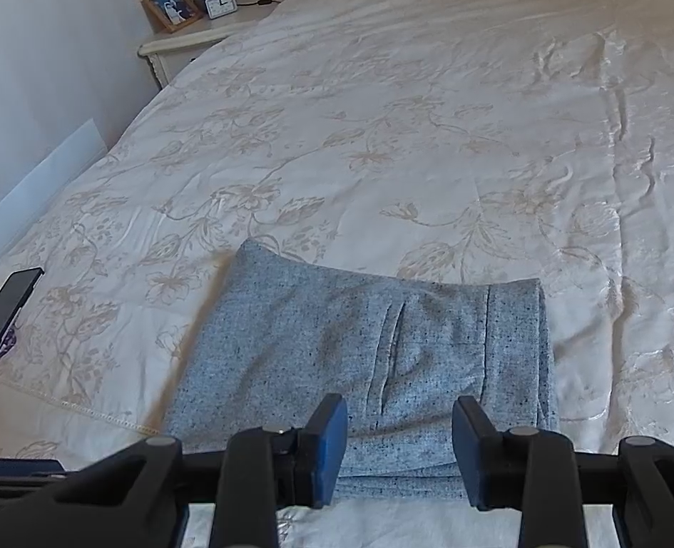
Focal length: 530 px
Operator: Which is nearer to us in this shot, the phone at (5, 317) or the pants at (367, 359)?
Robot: The pants
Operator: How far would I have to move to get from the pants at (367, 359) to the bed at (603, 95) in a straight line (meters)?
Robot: 0.578 m
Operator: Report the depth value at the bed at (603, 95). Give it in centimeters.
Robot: 69.6 cm
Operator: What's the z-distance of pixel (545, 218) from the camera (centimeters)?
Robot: 52.2 cm
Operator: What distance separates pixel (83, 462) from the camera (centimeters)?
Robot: 44.5 cm
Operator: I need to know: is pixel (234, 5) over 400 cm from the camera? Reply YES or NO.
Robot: NO
